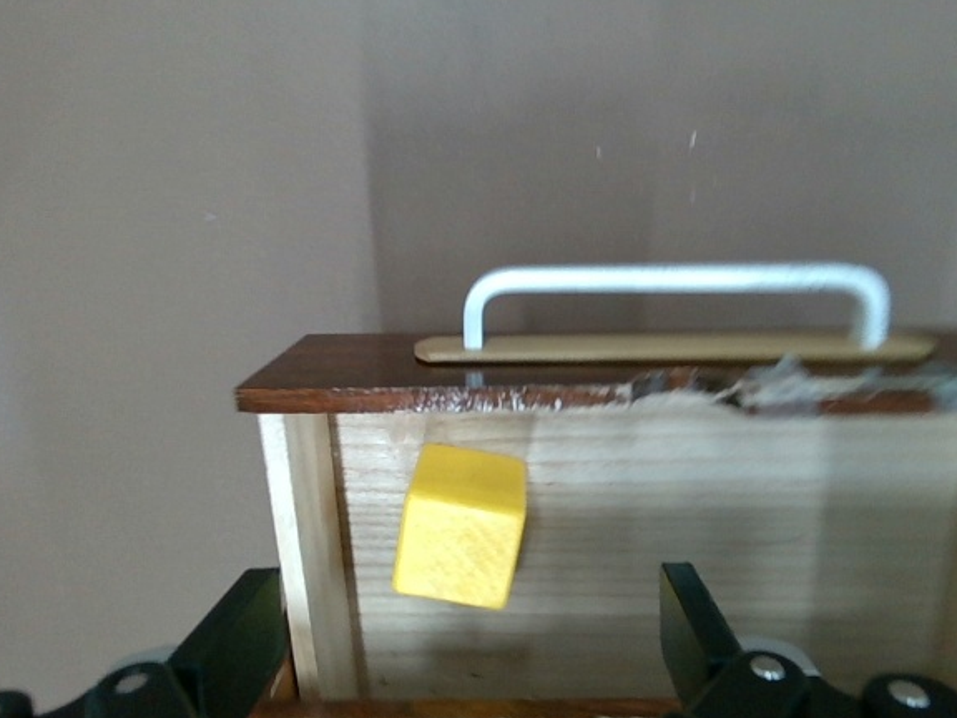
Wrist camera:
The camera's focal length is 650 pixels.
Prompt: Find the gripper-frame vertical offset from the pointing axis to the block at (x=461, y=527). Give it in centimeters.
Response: For the arm to point straight at the block at (x=461, y=527), its up/down shift in the gripper's frame is 2.6 cm down.

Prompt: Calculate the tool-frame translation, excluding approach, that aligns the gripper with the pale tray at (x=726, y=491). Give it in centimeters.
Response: It's 11.3 cm right and 2.7 cm down in the gripper's frame.

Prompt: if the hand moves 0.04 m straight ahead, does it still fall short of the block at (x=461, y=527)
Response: Yes

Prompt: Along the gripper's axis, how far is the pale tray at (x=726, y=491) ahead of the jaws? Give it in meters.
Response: I'd say 0.138 m.

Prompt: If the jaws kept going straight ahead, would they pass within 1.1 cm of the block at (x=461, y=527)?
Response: No

